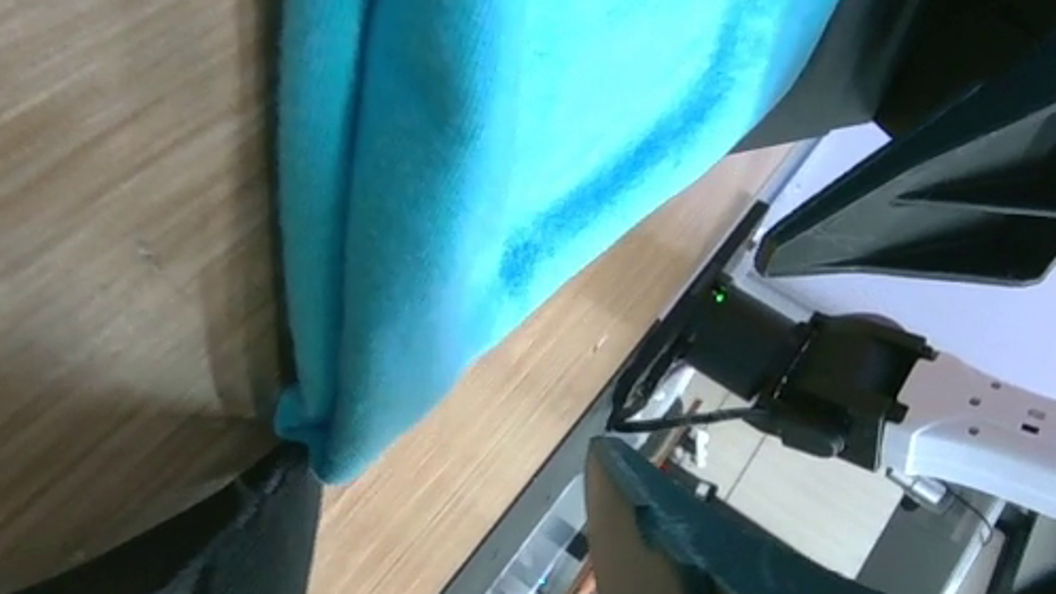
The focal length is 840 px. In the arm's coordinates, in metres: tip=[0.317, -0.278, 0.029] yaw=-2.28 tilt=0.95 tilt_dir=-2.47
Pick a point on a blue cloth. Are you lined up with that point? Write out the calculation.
Blue cloth: pixel (543, 15)
Where the gripper would land, going straight down: (364, 378)
Offset right in the image ≈ 0.029 m
Offset up in the image ≈ 0.069 m
Image right, in the arm's axes = (cos(yaw), sin(yaw)) = (cos(-2.28), sin(-2.28)) = (-0.651, -0.759)
Image up, in the arm's axes = (-sin(yaw), cos(yaw)) = (0.759, -0.651)
Move = offset right · image right + offset up · image up = 0.029 · (-0.651, -0.759) + 0.069 · (0.759, -0.651) = (0.033, -0.067) m
Target = tip + move = (0.317, -0.278) + (0.033, -0.067) = (0.350, -0.345) m
Distance to move = √(0.033² + (-0.067)²) = 0.075 m
Lined up (within 0.02 m)? 0.075 ≥ 0.02, so no
